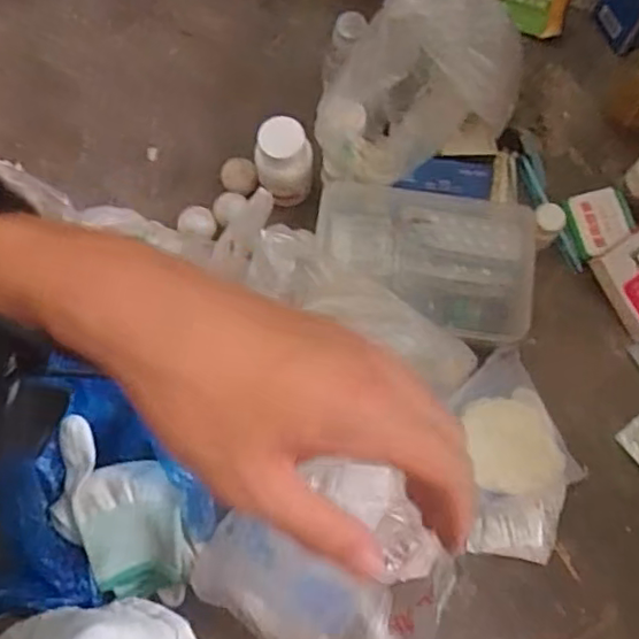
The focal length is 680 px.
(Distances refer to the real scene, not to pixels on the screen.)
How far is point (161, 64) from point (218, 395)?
503 millimetres

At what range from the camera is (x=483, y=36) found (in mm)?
489

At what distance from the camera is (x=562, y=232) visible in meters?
0.560

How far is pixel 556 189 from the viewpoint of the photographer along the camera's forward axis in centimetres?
60.1

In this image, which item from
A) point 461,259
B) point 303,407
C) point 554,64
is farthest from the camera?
point 554,64

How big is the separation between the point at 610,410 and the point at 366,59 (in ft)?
1.113

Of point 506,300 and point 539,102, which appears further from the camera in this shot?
point 539,102

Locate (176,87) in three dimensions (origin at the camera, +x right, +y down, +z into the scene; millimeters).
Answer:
(-132, -214, 635)

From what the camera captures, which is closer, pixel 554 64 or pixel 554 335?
pixel 554 335

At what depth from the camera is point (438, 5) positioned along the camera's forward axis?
48.3 cm

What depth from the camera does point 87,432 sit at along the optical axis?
507 millimetres

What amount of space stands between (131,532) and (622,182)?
1.567 ft

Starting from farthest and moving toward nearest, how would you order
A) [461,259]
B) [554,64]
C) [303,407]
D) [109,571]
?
[554,64]
[461,259]
[109,571]
[303,407]

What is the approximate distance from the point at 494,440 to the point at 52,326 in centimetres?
38.7

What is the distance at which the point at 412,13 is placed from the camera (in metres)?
0.488

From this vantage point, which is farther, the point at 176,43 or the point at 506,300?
the point at 176,43

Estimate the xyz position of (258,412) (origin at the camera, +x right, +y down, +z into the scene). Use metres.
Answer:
(-0.021, 0.031, 0.234)

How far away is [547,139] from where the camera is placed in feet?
2.057

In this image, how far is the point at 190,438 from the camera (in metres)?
0.232

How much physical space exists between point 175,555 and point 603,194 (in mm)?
441

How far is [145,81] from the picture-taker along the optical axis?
637mm

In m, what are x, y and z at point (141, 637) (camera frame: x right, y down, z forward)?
(-0.095, 0.171, 0.377)

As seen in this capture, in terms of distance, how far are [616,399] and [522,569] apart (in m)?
0.155
